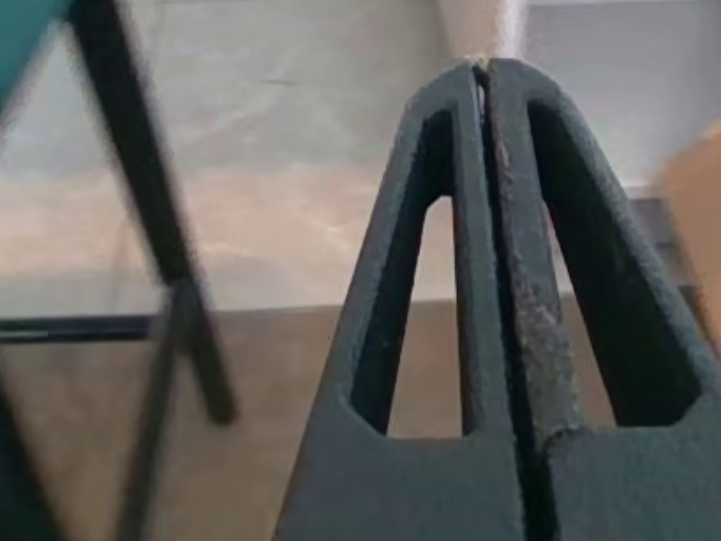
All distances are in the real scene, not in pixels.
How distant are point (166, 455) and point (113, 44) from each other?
0.351 m

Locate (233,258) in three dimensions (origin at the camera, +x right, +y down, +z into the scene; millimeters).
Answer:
(-121, -15, 1112)

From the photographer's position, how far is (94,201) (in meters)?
1.175

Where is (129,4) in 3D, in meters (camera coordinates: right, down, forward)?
(-0.301, -0.350, 1.465)

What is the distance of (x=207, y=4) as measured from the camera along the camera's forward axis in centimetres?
145.8

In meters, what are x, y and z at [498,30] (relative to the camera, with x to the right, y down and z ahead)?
(0.112, -0.195, 0.900)

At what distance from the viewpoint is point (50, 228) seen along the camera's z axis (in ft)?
3.756

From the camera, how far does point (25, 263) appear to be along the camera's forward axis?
1108 mm

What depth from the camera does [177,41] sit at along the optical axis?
1397mm

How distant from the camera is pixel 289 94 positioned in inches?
51.45

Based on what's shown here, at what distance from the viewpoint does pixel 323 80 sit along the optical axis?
4.337ft

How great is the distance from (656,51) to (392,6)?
41.2cm

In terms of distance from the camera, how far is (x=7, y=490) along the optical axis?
49.2cm

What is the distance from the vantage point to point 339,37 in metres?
1.391
